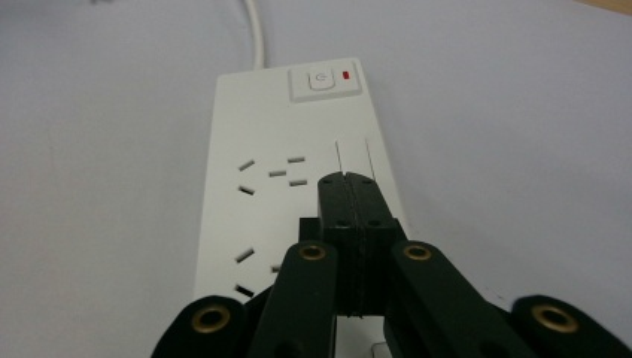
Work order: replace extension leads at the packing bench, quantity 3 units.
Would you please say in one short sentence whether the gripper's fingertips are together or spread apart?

The gripper's fingertips are together.

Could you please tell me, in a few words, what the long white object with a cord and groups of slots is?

A power strip

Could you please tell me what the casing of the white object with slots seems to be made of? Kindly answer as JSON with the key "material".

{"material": "plastic"}

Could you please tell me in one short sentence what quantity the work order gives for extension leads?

The work order gives a quantity of 3 units.

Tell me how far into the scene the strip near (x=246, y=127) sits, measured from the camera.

6.5 inches

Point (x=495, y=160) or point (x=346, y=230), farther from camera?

Point (x=495, y=160)

